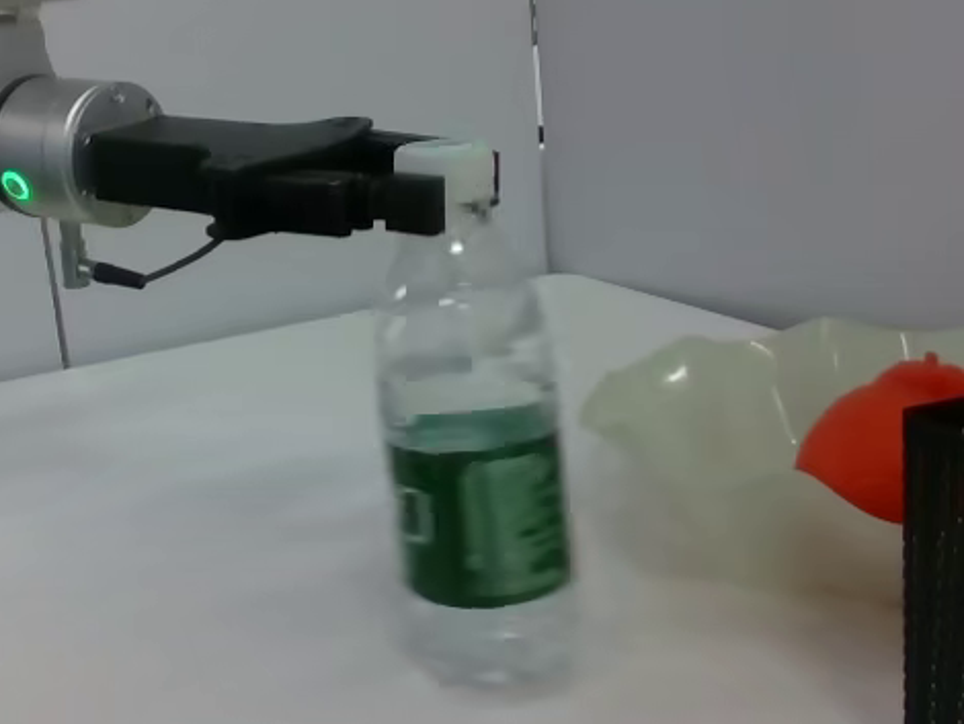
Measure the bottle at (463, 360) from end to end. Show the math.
Physical span ≈ 18.6 cm
Endpoints: (440, 142), (498, 686)
Span in the image = √((498 − 440)² + (686 − 142)²) = 547 px
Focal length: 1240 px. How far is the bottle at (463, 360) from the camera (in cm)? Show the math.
Distance from the camera = focal length × physical span ÷ span in the image = 1240 × 18.6 ÷ 547 = 42.2 cm
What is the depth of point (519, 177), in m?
1.03
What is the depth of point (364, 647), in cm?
45.8
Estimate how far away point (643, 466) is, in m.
0.51
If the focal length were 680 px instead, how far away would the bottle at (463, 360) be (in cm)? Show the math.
Distance from the camera = focal length × physical span ÷ span in the image = 680 × 18.6 ÷ 547 = 23.1 cm
